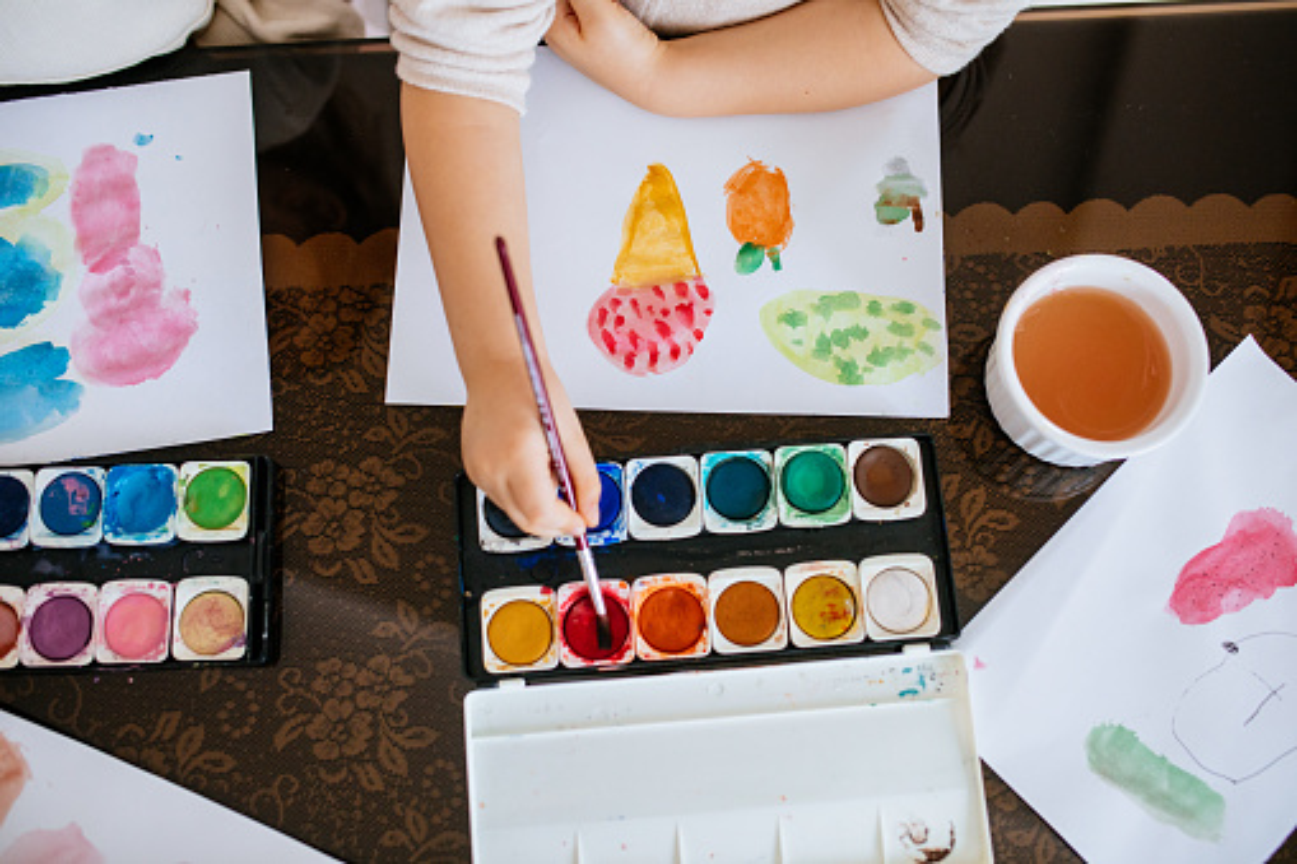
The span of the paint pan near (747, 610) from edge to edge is 3.4 cm.
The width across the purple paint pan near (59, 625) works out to 3.6 cm.
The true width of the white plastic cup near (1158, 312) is 9.4 cm.
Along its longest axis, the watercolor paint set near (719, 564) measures 22.0 cm.
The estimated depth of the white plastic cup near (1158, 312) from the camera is 61.4 cm.
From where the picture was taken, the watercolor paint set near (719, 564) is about 62.7 cm away.
